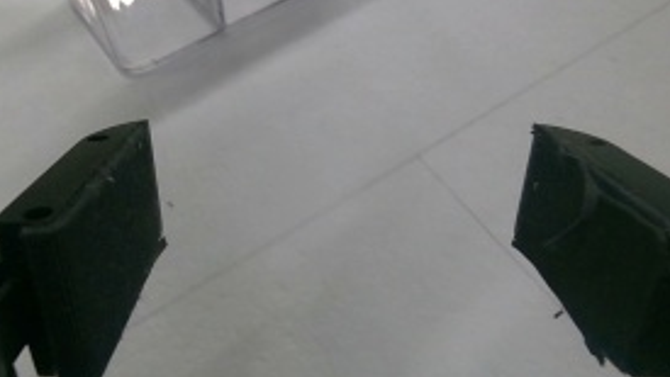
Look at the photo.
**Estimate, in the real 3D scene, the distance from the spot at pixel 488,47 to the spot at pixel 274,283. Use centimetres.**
About 13.0 cm.

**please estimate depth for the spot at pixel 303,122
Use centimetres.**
About 18.9 cm.

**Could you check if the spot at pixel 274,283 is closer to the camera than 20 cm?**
Yes.

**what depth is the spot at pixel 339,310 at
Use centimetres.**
About 15.3 cm.

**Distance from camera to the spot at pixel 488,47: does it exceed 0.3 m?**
No.

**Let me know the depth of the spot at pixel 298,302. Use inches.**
About 6.0 in.

